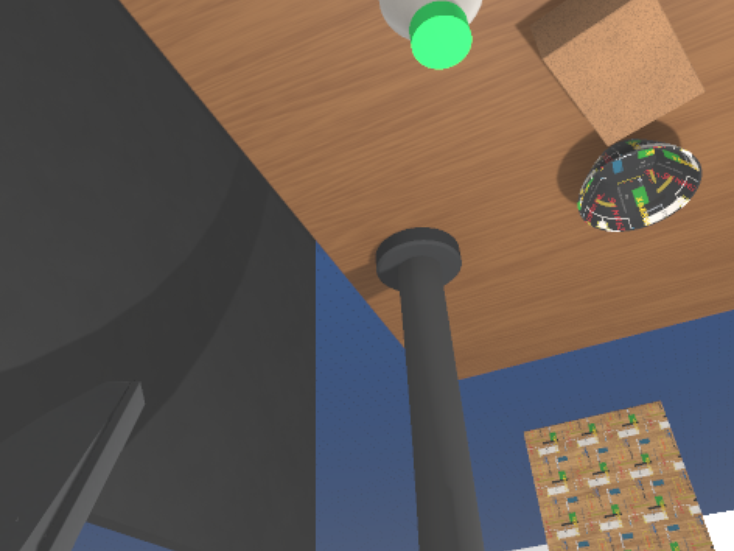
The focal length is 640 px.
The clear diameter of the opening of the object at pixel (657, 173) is 0.103 metres.
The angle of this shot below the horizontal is 37°.
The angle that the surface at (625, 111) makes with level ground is 0°.
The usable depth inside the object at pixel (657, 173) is 0.037 metres.
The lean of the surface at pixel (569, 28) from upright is 0°.
